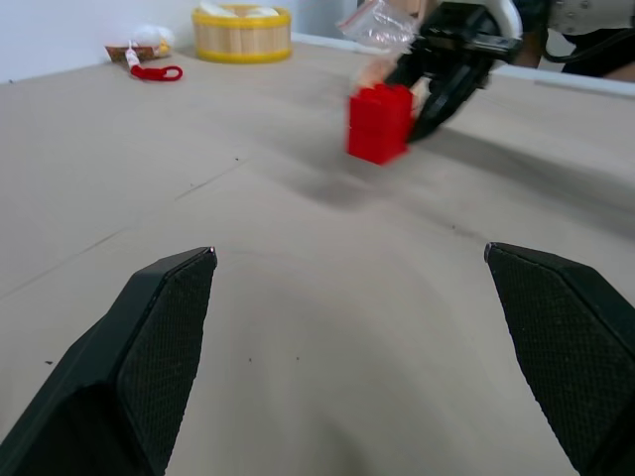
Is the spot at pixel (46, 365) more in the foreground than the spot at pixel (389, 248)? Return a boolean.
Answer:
True
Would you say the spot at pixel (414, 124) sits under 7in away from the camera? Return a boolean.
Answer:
False
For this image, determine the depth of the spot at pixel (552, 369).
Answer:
About 2.9in.
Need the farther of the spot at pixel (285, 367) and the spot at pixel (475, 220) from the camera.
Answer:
The spot at pixel (475, 220).
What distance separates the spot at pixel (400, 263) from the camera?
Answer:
9.2in.
